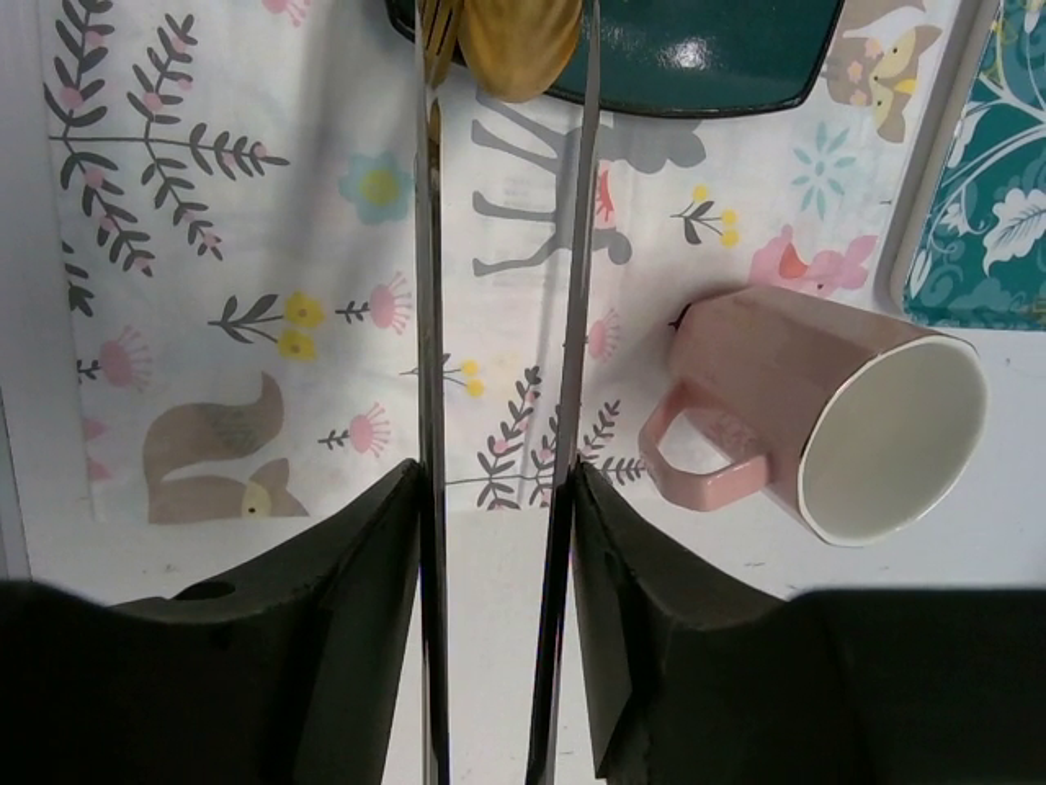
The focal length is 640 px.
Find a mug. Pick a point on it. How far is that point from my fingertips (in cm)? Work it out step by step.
Where the fingertips would meet: pixel (496, 473), depth: about 14.9 cm
Mug: pixel (837, 408), depth: about 20.6 cm
Forward = object depth - fingertip depth = 20.6 - 14.9 = 5.7 cm
Right of the fingertips: about 10.8 cm
Down from the fingertips: about -1.5 cm
Distance = sqrt(forward^2 + right^2 + down^2) = sqrt(5.7^2 + 10.8^2 + (-1.5)^2) = 12.3 cm
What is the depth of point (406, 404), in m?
0.276
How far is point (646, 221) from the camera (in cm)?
27.8
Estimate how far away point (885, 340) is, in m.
0.208
